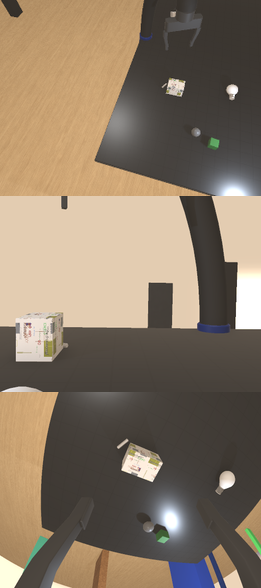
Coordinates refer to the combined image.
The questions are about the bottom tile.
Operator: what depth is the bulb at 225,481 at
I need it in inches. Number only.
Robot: 15.3
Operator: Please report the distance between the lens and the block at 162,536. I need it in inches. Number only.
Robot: 21.1
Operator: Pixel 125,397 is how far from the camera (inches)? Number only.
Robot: 12.2
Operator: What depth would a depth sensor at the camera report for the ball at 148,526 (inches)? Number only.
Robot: 20.0
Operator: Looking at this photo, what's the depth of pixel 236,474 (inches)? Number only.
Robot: 16.9
